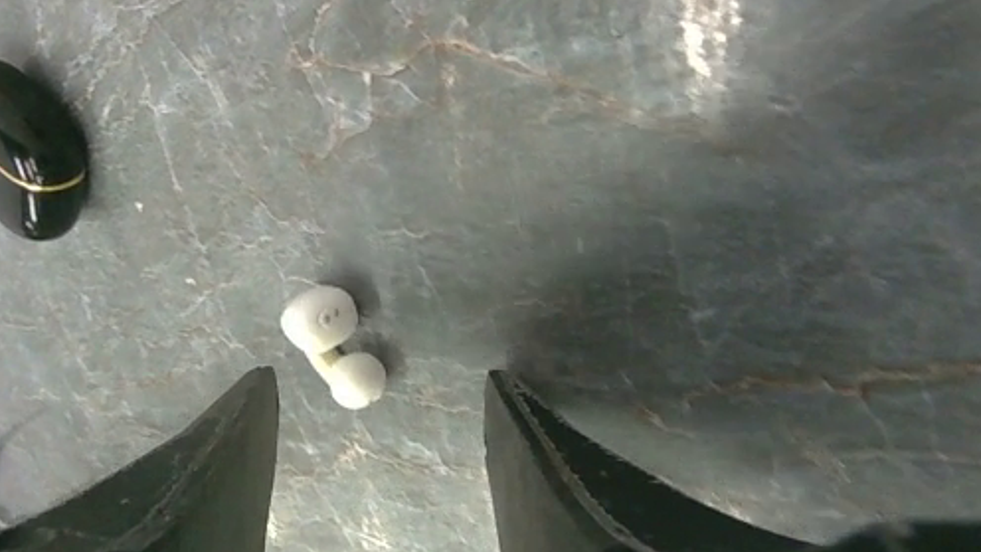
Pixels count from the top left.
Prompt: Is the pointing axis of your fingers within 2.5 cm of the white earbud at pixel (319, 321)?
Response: yes

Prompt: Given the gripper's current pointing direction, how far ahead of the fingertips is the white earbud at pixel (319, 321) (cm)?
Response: 2.0

